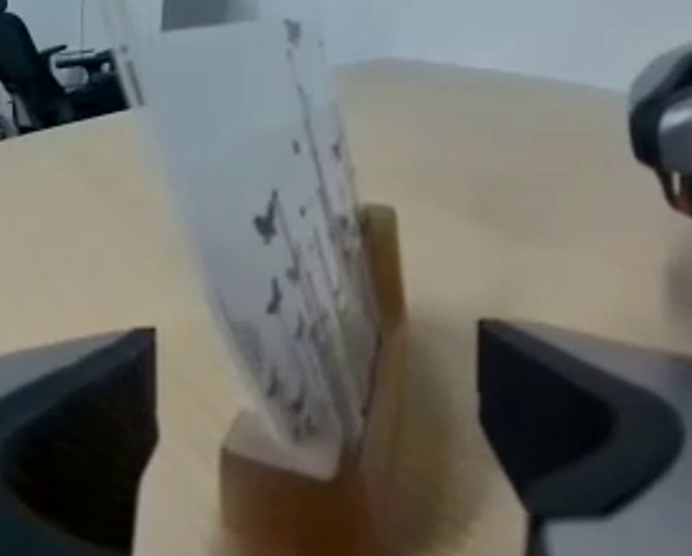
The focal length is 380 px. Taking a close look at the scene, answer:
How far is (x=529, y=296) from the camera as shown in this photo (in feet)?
0.694

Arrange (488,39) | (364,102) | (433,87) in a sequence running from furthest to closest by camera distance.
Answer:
(488,39)
(433,87)
(364,102)

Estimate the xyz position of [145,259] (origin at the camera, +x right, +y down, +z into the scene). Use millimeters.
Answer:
(-124, -6, 222)

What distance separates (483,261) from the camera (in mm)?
235

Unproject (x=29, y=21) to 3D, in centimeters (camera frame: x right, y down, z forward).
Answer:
(-170.7, -123.0, 129.9)

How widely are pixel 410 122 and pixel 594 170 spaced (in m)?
0.215

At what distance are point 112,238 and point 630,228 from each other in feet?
1.226

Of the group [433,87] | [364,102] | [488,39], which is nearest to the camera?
[364,102]

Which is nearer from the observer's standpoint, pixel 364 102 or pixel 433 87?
pixel 364 102

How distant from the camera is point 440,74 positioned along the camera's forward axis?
68.8cm

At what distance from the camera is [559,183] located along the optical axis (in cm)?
31.7

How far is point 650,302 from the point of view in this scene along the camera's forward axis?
20.5cm

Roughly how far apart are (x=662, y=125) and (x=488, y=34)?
80.6 cm

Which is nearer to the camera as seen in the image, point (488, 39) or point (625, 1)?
point (625, 1)

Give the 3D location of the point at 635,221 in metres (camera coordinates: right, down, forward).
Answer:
(0.230, -0.030, 0.271)

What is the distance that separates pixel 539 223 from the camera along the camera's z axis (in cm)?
26.9

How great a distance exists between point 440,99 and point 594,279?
1.336 ft

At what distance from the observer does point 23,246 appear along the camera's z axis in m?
0.210

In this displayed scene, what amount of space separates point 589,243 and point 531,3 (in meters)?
0.690

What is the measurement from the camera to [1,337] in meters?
0.155

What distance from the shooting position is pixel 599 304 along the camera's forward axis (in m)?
0.206
